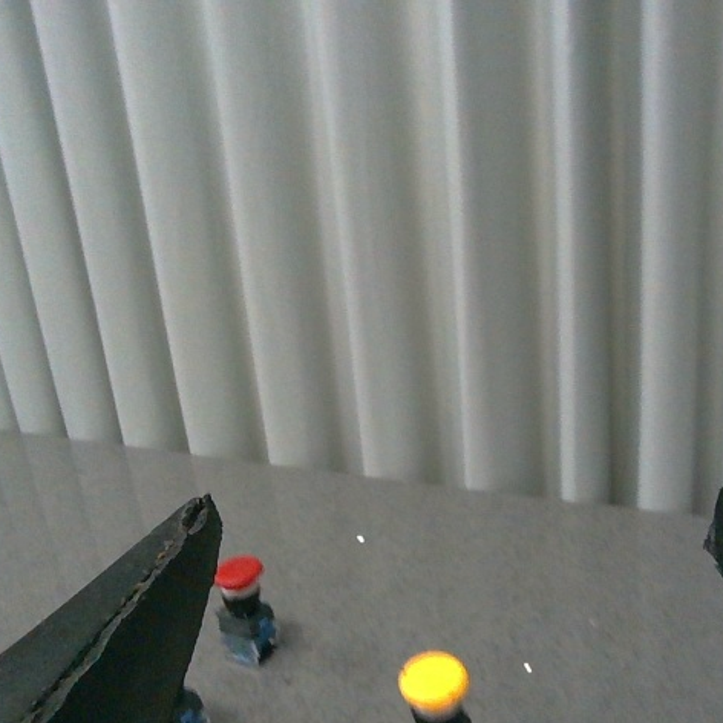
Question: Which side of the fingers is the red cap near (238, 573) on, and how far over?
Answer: 12.4cm left

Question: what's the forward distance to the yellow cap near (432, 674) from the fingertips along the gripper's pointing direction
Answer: roughly 13.1cm

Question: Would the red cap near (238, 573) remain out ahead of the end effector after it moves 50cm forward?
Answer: nope

